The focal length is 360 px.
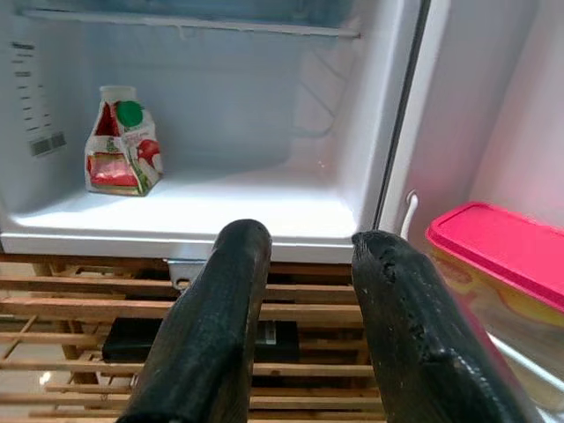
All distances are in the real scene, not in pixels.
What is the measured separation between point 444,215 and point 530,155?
0.218 feet

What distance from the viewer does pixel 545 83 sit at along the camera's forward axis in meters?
0.219

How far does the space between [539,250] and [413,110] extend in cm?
10.9

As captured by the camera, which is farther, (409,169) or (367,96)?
(367,96)

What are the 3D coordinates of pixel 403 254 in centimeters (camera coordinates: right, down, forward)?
(2.5, 1.0, 7.5)

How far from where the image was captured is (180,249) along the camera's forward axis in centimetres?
38.9

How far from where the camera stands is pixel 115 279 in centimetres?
39.0

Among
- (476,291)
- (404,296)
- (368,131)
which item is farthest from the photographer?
(368,131)

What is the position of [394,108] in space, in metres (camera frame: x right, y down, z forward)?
(0.102, -0.090, 0.326)

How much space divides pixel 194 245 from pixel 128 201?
116 millimetres

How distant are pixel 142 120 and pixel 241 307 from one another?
426mm

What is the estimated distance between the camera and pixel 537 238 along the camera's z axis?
8.40 inches

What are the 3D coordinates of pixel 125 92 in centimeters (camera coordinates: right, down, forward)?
(-18.1, -13.2, 40.8)

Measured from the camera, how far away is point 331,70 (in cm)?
48.0

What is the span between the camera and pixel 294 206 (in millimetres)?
454

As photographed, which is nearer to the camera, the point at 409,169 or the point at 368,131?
the point at 409,169

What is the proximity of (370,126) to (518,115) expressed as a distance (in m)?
0.142

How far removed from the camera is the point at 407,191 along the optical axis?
23.9cm

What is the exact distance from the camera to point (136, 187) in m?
0.440

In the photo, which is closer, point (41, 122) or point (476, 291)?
point (476, 291)

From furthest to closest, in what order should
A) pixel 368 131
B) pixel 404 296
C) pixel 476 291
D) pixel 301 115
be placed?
1. pixel 301 115
2. pixel 368 131
3. pixel 476 291
4. pixel 404 296

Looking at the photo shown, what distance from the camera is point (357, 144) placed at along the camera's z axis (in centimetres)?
40.0

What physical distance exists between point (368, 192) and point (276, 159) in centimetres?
21.6
